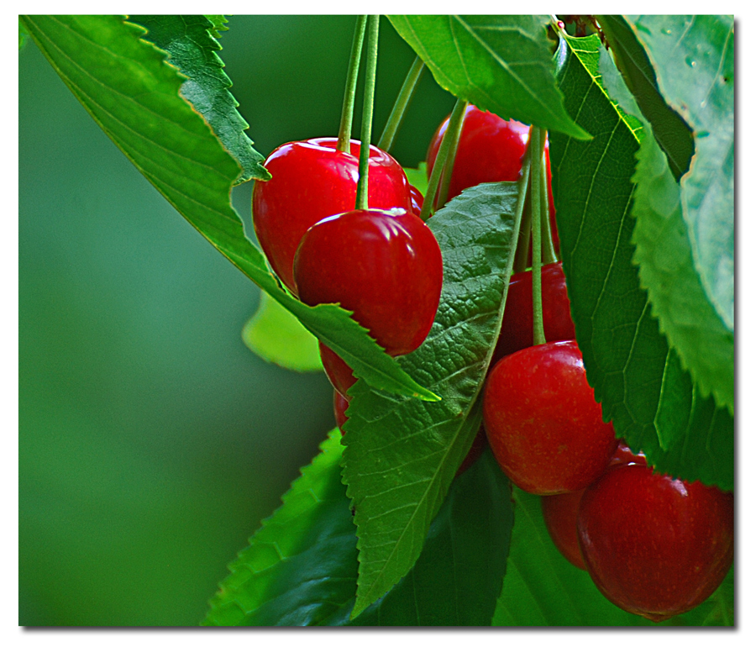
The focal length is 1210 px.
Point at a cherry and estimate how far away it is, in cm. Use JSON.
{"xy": [654, 540], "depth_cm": 19.7}
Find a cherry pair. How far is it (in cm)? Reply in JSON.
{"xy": [350, 244], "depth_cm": 16.9}
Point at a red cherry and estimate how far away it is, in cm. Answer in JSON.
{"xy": [317, 194], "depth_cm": 19.1}
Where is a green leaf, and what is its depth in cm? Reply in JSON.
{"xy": [617, 291], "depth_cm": 18.8}
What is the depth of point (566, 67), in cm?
19.8
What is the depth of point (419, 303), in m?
0.174
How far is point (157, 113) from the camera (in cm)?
16.5
